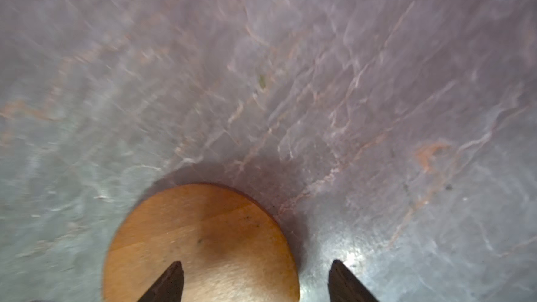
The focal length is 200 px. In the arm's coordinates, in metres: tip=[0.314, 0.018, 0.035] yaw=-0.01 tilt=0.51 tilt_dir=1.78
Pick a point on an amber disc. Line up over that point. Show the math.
Amber disc: at (201, 225)
Where the gripper would land: (254, 261)
Offset right in the picture ≈ -0.028 m
Offset up in the picture ≈ 0.017 m
Picture right, in the arm's axes = (cos(yaw), sin(yaw)) = (cos(-0.01), sin(-0.01)) = (1.000, -0.010)
Picture up, in the arm's axes = (-sin(yaw), cos(yaw)) = (0.010, 1.000)
Move = offset right × picture right + offset up × picture up = -0.028 × (1.000, -0.010) + 0.017 × (0.010, 1.000) = (-0.028, 0.017) m
New position = tip + move = (0.314, 0.018) + (-0.028, 0.017) = (0.286, 0.035) m
Distance to move = √((-0.028)² + 0.017²) = 0.033 m
Lined up to begin with (within 0.02 m)? 0.033 ≥ 0.02, so no
